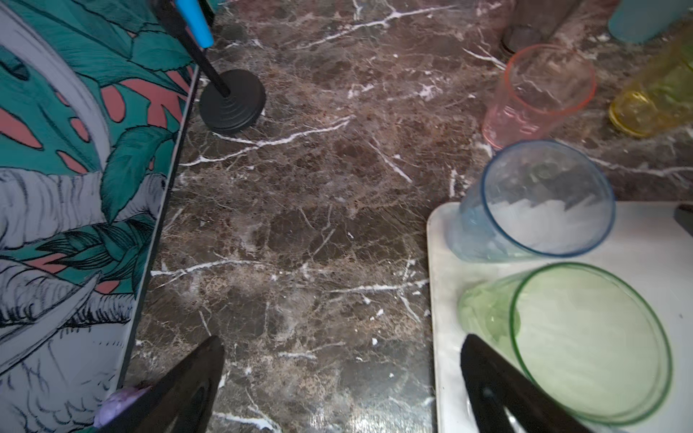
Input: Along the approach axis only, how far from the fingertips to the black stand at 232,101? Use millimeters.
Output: About 367 mm.
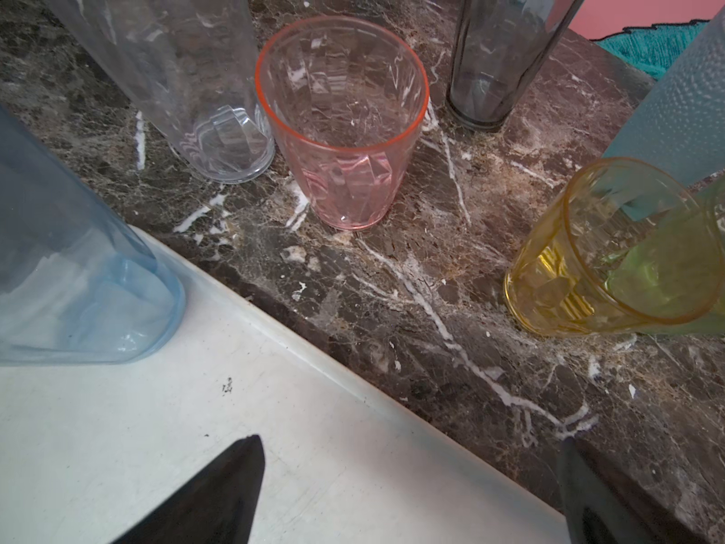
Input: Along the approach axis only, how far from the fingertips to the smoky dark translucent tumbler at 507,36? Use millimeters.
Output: About 190 mm.
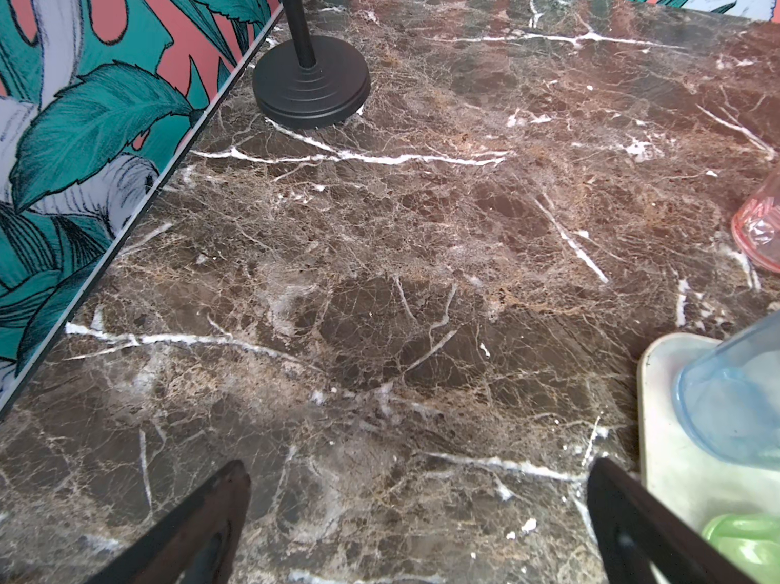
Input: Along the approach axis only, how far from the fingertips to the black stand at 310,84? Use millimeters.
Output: About 307 mm.
